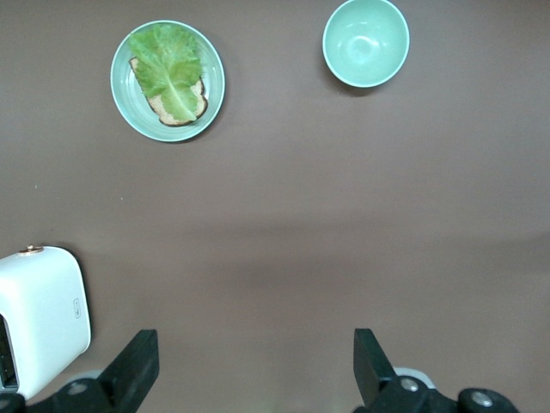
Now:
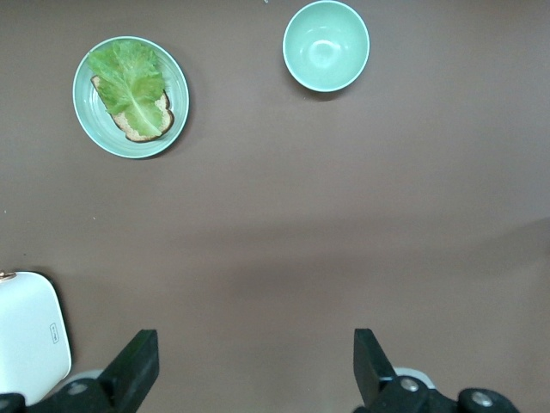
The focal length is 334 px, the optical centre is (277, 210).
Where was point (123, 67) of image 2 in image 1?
[162, 51]
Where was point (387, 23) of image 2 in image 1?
[426, 23]
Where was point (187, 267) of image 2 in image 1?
[210, 252]
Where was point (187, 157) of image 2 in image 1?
[218, 144]
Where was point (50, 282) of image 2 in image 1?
[75, 258]
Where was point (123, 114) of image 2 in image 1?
[158, 98]
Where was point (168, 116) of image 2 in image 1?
[203, 102]
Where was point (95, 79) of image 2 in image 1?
[133, 61]
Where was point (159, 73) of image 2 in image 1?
[197, 59]
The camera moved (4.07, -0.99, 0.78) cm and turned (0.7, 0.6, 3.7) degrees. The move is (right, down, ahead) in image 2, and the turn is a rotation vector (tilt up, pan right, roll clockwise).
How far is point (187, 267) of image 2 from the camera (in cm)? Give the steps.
In image 1: (210, 252)
Lens distortion: small
Corrected for the turn = (210, 252) rotated by (-0.7, -0.6, -3.7) degrees = (209, 261)
Parallax in x = 209 - 187 = 22 px
Pixels from centre = 209 - 277 = -68 px
Depth = (focal length * move right - pixels from centre * move ahead) / parallax = (334 * 4.07 - (-68) * 0.78) / 22 = (1359.38 - (-53.04)) / 22 = 1412.42 / 22 = 64.2 cm
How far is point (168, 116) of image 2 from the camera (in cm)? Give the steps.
In image 1: (203, 102)
Lens distortion: small
Corrected for the turn = (203, 102) rotated by (-0.7, -0.6, -3.7) degrees = (193, 111)
Parallax in x = 193 - 168 = 25 px
Pixels from centre = 193 - 277 = -84 px
Depth = (focal length * move right - pixels from centre * move ahead) / parallax = (334 * 4.07 - (-84) * 0.78) / 25 = (1359.38 - (-65.52)) / 25 = 1424.9 / 25 = 57.0 cm
